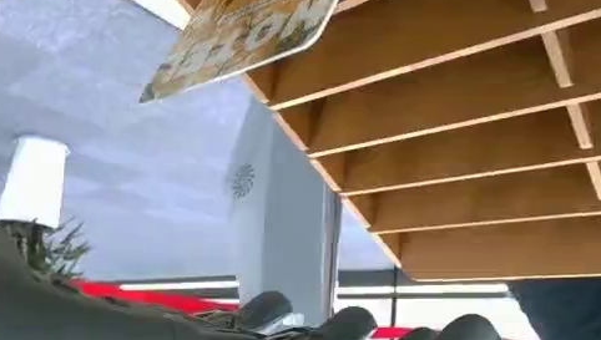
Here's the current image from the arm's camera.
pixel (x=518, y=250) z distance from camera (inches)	8.6
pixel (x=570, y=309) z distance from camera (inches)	25.2
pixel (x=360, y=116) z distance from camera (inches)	7.9
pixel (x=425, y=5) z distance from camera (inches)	6.5
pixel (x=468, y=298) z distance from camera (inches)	181.4
